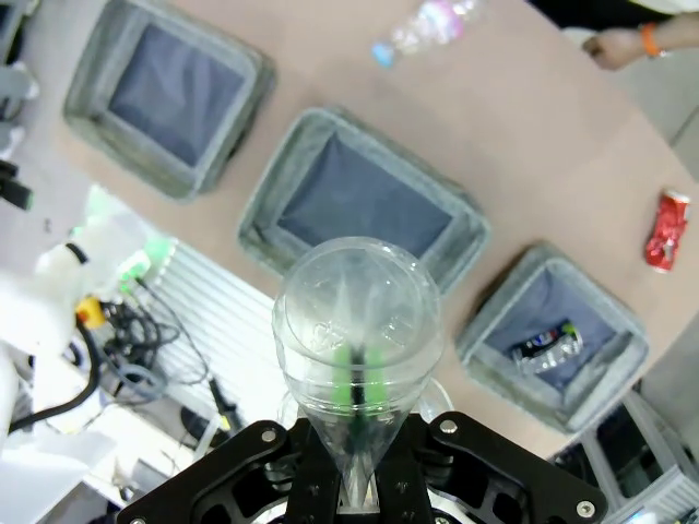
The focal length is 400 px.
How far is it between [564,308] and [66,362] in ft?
3.756

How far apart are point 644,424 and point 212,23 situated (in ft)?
6.413

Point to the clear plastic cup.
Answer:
(355, 316)

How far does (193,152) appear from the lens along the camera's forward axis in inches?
21.97

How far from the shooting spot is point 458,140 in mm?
517

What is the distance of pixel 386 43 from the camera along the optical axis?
1.564ft

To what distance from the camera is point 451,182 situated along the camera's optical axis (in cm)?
53.4

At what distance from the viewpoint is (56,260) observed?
0.560 m

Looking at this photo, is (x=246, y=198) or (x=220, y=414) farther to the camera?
(x=220, y=414)

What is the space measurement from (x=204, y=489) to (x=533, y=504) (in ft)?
0.250

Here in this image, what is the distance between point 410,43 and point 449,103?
98 mm

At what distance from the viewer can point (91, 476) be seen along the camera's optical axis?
1.032 meters

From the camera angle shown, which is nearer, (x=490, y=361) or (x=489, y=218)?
(x=489, y=218)

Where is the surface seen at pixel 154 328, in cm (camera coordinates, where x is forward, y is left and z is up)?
(86.4, 45.7, -13.7)

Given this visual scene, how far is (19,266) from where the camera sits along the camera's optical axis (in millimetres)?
1781

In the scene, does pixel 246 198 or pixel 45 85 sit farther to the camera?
pixel 45 85

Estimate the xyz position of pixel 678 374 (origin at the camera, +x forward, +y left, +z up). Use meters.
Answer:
(1.604, -1.822, -0.579)

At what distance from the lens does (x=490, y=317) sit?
1.788ft
